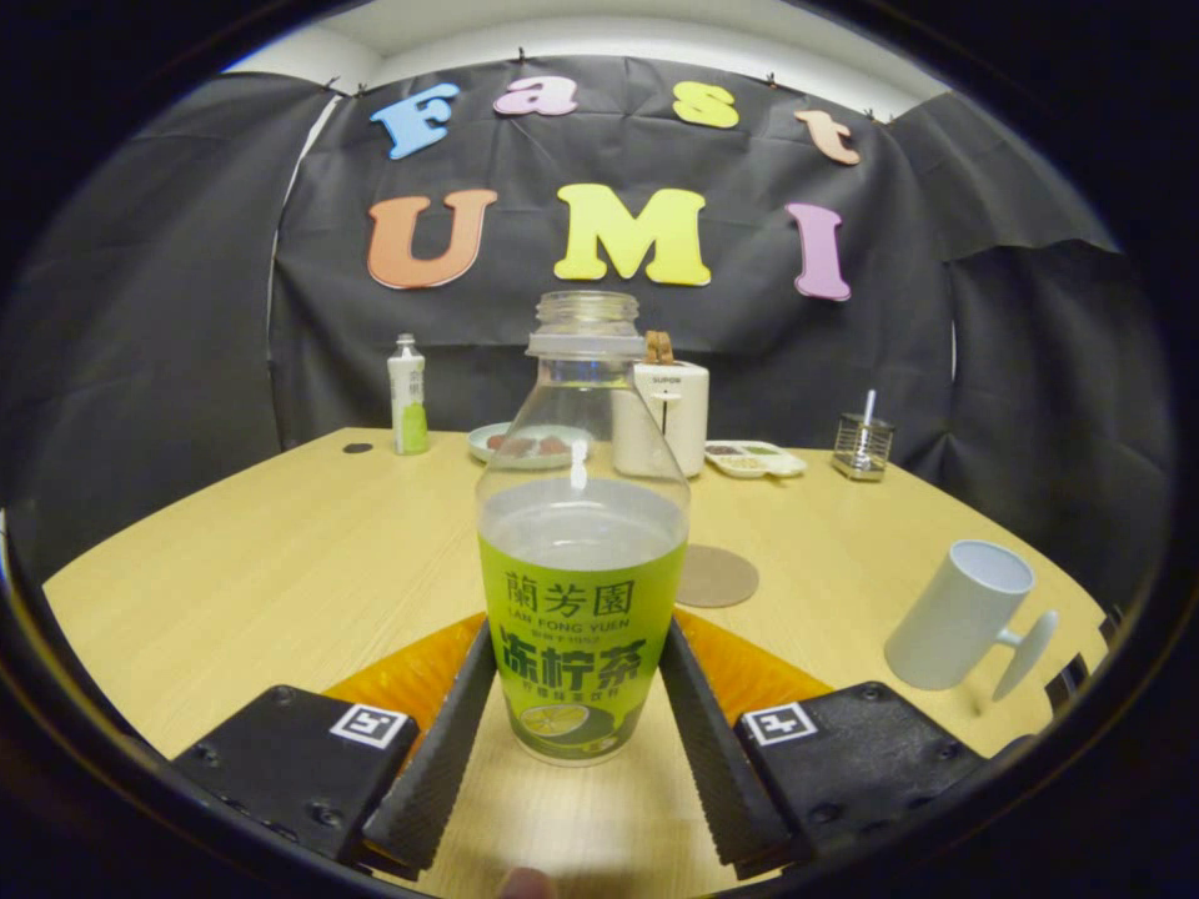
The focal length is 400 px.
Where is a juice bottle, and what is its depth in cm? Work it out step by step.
Pixel: (578, 507)
Opposite edges: (478, 528), (687, 528)
Apparent span = 687 - 478 = 209 px
Physical span ≈ 5.3 cm
Distance = focal length × physical span / apparent span = 400 × 5.3 / 209 = 10.1 cm
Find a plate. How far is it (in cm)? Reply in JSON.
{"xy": [535, 432], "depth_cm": 9.9}
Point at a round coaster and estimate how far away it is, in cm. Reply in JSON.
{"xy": [717, 584], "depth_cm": 28.0}
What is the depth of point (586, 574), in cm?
9.0
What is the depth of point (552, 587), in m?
0.09
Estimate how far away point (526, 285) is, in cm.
76.8
